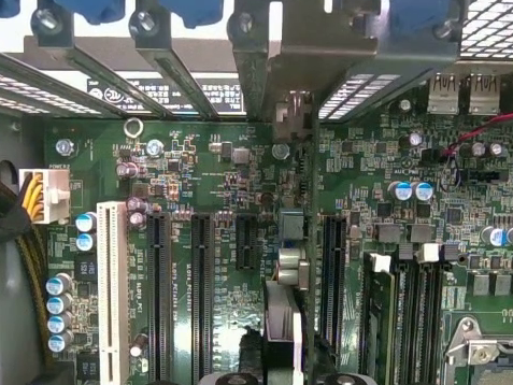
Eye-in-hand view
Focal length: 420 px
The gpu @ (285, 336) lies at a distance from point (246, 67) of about 7.6 centimeters.
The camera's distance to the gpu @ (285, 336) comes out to 12.3 centimeters.
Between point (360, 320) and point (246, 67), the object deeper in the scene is point (360, 320).
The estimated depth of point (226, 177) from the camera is 19.9 centimeters.
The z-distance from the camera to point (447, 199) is 19.8 centimeters.
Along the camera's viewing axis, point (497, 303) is 20.0 centimeters out.
